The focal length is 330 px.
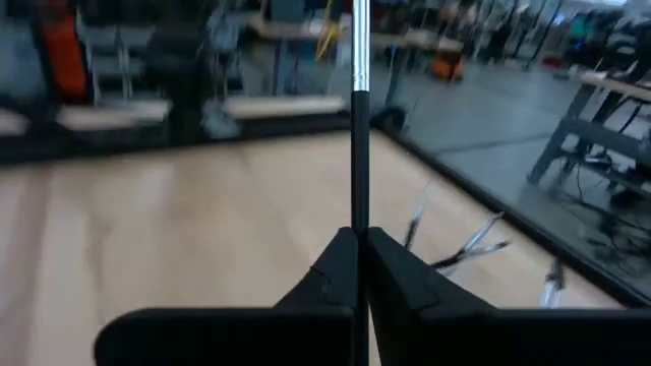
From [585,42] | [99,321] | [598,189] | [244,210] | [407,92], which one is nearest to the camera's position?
[99,321]

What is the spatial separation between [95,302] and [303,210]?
0.229 metres

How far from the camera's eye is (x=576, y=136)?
236.0 centimetres

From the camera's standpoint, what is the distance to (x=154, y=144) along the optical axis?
0.472 meters

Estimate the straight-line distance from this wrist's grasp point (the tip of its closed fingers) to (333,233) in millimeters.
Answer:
287

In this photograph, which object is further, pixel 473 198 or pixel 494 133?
pixel 494 133

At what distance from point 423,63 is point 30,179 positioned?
497.8cm

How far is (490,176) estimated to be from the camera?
2.503m

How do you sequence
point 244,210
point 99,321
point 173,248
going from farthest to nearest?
1. point 244,210
2. point 173,248
3. point 99,321

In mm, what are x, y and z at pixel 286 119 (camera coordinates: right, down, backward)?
(-74, -118, -599)

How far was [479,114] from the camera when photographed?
371.7 cm

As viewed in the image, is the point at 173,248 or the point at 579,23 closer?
the point at 173,248

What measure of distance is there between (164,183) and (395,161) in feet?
1.203

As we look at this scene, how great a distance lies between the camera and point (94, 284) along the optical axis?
11.10 inches

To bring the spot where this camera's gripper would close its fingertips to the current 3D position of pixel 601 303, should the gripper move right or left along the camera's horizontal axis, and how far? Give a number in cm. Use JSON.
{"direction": "right", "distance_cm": 30.3}

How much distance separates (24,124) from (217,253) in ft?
1.094

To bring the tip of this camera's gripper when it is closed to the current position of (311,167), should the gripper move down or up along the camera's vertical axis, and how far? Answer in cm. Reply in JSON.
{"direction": "up", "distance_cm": 4.5}

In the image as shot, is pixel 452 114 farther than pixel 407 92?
No

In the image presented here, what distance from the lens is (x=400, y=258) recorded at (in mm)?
79

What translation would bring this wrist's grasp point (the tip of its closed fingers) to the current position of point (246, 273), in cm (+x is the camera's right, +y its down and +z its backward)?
(-8.9, 6.8, -21.1)

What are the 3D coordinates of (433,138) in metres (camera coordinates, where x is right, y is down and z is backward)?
(0.942, -0.405, -2.906)

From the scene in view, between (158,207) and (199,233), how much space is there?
0.214ft

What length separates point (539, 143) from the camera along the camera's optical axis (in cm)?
327.4

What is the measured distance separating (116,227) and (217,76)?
254 millimetres

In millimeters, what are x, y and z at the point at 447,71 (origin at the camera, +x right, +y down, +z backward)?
(1677, -1579, -4592)

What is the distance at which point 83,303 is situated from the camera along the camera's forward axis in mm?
266

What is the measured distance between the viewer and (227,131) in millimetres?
522
